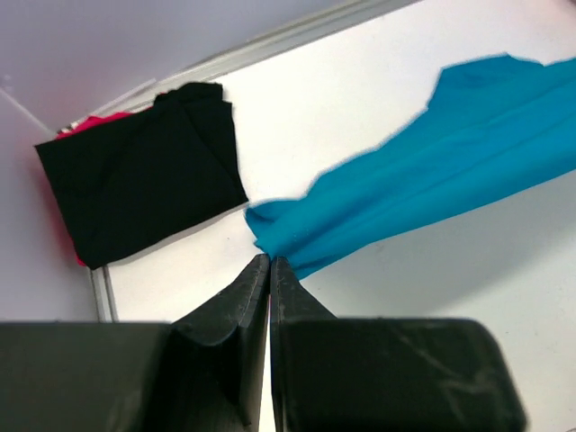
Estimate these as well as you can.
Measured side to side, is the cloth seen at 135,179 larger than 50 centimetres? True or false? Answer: False.
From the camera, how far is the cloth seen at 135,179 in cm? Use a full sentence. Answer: Measured from the camera, the cloth seen at 135,179 is 53.6 centimetres away.
